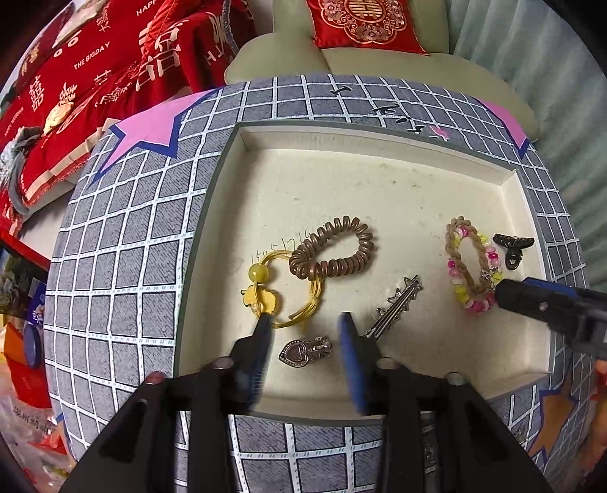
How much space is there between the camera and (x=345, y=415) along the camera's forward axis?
109mm

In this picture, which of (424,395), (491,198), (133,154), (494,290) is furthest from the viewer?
(133,154)

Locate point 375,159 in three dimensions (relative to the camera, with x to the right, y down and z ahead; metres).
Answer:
(0.064, -0.092, 0.194)

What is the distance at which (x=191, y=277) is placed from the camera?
13.1 centimetres

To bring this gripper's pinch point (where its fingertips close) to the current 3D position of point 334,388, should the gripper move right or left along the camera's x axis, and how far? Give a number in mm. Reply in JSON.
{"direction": "right", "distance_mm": 18}

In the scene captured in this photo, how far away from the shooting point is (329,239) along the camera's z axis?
0.17 meters

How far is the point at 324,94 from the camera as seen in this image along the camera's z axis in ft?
0.77

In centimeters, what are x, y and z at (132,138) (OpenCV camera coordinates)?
(-24.4, -16.9, 22.8)

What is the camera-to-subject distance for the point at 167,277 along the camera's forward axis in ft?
0.53

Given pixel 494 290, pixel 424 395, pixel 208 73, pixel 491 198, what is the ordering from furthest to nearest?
pixel 208 73 → pixel 491 198 → pixel 494 290 → pixel 424 395

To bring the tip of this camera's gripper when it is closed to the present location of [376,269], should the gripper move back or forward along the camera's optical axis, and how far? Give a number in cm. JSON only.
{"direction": "forward", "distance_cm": 2.8}

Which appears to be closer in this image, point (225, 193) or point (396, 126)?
point (225, 193)

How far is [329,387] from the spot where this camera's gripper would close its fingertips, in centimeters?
5.0

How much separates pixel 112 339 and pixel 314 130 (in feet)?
0.83

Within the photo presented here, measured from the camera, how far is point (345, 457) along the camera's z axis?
0.12m

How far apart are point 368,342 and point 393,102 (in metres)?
0.29

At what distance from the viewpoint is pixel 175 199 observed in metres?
0.19

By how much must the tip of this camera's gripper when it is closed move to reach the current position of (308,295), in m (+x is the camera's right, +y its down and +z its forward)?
(0.001, -0.011, 0.023)

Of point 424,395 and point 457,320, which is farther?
point 457,320

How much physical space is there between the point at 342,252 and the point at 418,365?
9.7 cm

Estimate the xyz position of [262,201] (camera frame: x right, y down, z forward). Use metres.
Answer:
(-0.035, -0.045, 0.178)

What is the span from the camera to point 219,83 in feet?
1.67

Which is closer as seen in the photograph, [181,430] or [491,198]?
[181,430]

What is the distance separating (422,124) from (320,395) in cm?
29.2

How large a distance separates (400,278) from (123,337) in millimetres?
227

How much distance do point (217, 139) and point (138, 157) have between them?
112 mm

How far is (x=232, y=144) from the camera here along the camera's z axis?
0.17 meters
